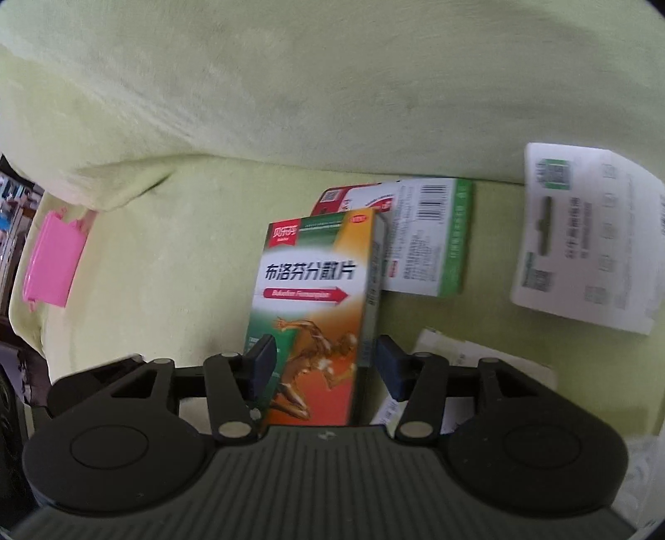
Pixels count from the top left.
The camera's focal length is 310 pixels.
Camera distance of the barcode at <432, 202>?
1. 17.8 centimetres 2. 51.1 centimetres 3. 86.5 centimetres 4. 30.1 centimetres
1
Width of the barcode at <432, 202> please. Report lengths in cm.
1.7 centimetres.
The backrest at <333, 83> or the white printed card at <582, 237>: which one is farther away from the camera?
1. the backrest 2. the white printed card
1
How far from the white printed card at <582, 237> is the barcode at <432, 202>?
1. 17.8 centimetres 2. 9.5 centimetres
2
